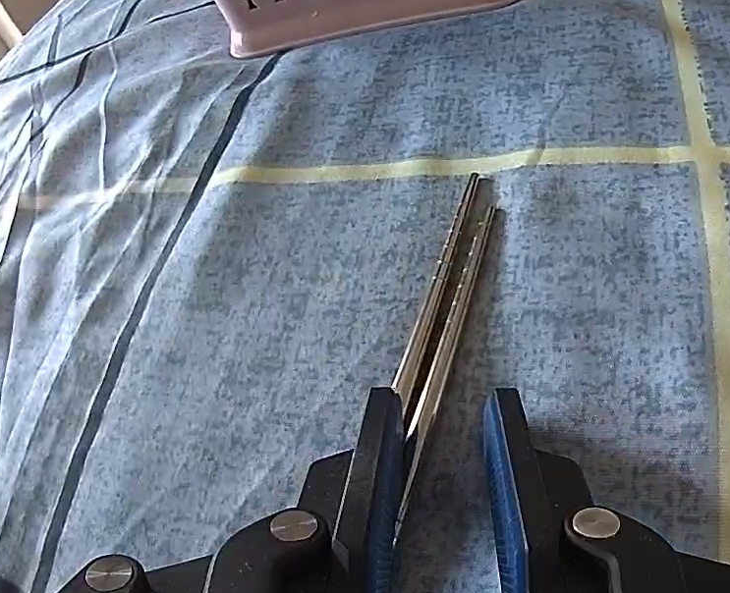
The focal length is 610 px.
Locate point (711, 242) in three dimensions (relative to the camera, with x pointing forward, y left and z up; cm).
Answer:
(12.8, -8.3, 1.2)

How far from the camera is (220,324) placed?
17.2 centimetres

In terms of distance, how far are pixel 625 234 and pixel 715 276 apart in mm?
26

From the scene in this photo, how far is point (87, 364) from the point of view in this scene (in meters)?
0.185

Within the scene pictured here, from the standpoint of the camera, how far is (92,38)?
1.235 feet

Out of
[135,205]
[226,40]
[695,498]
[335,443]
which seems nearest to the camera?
[695,498]

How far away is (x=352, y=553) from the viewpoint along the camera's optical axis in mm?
79

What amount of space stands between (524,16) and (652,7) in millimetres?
50

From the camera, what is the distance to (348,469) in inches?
3.89

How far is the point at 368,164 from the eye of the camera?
190 millimetres

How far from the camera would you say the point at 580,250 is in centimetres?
14.2

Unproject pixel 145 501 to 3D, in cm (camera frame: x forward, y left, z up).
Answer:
(14.8, 5.9, -5.5)

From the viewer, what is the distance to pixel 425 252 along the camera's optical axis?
0.160 m

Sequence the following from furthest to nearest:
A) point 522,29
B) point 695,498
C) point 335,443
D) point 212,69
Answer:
point 212,69 → point 522,29 → point 335,443 → point 695,498

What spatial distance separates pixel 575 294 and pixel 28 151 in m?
0.308

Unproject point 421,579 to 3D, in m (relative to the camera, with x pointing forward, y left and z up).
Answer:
(0.112, -0.010, -0.057)

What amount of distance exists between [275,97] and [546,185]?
12.1 centimetres

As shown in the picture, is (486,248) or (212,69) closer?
(486,248)

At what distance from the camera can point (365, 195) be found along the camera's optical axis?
182 mm

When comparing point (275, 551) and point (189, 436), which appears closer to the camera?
point (275, 551)

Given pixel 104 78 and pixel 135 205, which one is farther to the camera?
pixel 104 78

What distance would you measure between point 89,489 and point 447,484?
104mm

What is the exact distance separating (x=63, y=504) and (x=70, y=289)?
0.086 metres
